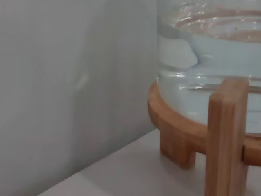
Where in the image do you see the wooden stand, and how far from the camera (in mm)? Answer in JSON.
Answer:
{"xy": [226, 153], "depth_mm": 210}

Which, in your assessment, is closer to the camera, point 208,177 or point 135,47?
point 208,177

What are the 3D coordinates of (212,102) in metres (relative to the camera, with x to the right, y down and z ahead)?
(0.042, 0.002, 0.201)

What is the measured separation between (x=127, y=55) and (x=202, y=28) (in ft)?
0.55

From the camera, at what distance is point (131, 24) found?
15.45 inches

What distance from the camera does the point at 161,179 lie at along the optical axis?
1.211 feet

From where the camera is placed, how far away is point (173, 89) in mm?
263

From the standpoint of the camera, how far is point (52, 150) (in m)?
0.36

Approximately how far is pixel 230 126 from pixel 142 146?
223 millimetres

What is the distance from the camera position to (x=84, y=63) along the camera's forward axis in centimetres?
36.3

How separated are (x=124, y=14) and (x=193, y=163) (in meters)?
0.16

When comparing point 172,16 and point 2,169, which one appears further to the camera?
point 2,169

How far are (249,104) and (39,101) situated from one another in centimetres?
18.3

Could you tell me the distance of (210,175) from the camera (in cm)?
22.0

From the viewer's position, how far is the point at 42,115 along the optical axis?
346 mm

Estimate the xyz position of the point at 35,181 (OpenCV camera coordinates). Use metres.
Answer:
(-0.085, 0.075, 0.360)

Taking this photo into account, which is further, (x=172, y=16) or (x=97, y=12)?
(x=97, y=12)

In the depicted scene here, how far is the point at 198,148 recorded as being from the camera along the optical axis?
0.789 feet
